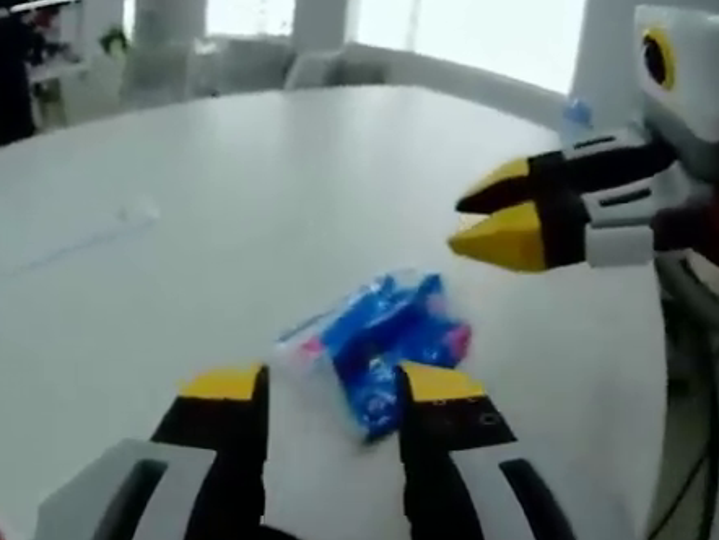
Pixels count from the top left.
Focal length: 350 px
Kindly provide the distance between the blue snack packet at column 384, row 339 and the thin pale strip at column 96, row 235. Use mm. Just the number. 330
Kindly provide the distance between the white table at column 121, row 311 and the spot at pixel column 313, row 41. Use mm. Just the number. 2992
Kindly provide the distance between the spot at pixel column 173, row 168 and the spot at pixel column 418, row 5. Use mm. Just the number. 2276
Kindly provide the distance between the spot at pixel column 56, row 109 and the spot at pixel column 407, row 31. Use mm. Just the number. 3030
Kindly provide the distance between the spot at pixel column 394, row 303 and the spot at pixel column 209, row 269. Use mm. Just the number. 176
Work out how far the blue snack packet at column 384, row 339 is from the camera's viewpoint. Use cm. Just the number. 24.2
